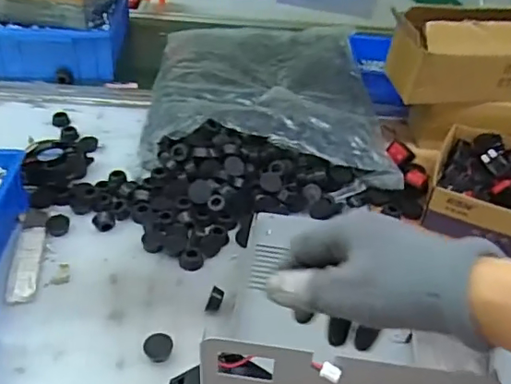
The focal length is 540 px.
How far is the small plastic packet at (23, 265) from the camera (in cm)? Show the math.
Opposite edges: (31, 227), (19, 303)
Real size ≈ 7.6 cm
Size in pixels = √((31 − 19)² + (303 − 227)²) = 77 px
Distance = focal length × real size ÷ size in pixels = 540 × 7.6 ÷ 77 = 53.3 cm
